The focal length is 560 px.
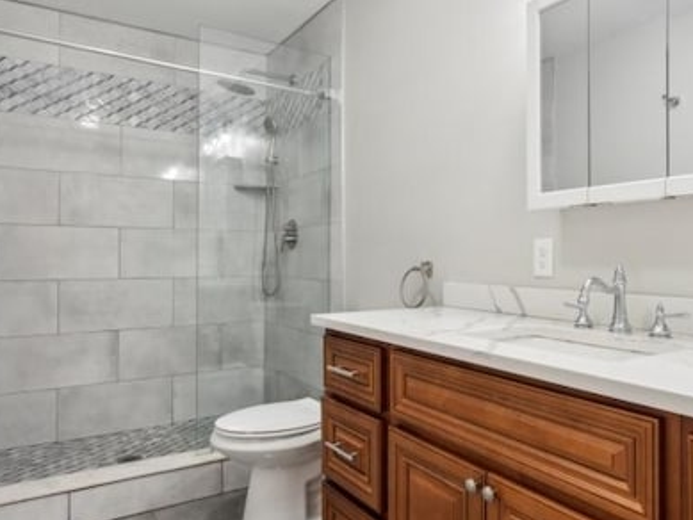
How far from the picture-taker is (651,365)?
39.4 inches

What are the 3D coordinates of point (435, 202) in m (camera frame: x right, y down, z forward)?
(0.35, -0.23, 2.16)

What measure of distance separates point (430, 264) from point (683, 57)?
114 centimetres

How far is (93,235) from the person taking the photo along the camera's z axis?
3.26 metres

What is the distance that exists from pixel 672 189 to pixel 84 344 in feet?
9.89

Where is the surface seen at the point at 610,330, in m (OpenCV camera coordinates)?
(0.68, 0.18, 1.41)

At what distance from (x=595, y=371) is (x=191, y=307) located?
9.51ft

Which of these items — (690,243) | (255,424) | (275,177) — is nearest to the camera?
(690,243)

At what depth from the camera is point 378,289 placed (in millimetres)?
2546

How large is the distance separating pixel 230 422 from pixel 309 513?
505mm

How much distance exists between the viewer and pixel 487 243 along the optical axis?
1.92 meters

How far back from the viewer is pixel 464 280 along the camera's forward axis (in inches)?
79.4

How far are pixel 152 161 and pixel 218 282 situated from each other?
1.05 meters

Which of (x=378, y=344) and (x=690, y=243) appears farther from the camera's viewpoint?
(x=378, y=344)

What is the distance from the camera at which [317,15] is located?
3033mm

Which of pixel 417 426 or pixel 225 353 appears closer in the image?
pixel 417 426

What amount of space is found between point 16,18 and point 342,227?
2.06m

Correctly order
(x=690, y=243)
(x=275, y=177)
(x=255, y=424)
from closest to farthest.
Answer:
(x=690, y=243), (x=255, y=424), (x=275, y=177)

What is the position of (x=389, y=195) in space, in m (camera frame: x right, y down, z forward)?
(0.19, -0.29, 2.46)

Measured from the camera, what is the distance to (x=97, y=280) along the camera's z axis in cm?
327

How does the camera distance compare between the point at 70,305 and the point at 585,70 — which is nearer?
the point at 585,70

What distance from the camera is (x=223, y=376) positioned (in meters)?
2.98

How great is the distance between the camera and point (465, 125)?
1.99 meters
